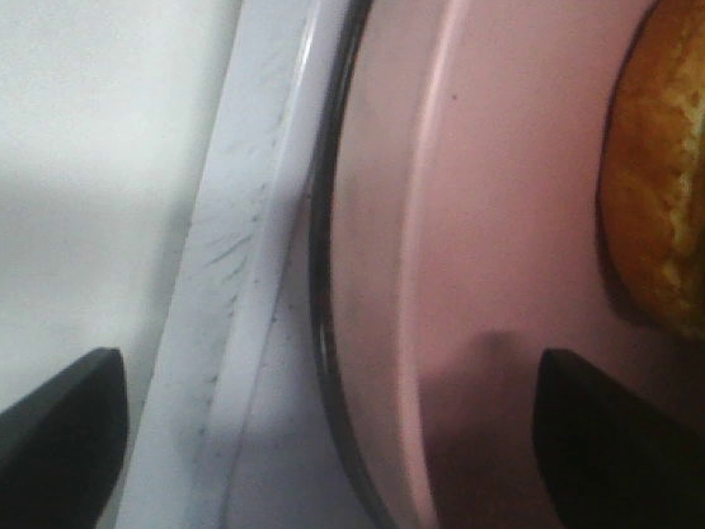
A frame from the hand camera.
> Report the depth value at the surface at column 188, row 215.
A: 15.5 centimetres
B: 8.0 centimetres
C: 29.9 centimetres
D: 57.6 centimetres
A
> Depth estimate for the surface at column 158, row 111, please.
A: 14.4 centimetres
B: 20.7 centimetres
A
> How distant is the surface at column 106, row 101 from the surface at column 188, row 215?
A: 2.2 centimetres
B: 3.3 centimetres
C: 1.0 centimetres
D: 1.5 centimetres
B
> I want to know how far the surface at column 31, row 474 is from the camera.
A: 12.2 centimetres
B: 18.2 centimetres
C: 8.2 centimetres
C
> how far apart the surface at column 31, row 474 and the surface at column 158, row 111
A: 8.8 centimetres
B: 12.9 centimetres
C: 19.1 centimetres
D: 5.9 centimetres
A
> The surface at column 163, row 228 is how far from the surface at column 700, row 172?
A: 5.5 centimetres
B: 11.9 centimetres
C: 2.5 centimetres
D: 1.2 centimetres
B
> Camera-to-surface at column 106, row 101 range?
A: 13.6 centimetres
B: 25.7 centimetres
A
